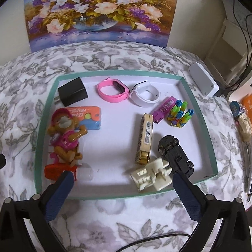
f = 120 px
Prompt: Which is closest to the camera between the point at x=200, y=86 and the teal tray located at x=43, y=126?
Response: The teal tray located at x=43, y=126.

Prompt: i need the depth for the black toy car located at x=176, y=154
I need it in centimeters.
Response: About 17 cm.

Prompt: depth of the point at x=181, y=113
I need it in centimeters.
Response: About 18 cm.

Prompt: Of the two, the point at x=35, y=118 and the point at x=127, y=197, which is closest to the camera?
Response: The point at x=127, y=197.

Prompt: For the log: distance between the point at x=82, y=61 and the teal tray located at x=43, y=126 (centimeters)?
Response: About 22 cm.

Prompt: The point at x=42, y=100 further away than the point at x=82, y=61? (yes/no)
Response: No.

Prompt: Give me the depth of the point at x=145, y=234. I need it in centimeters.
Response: About 13 cm.

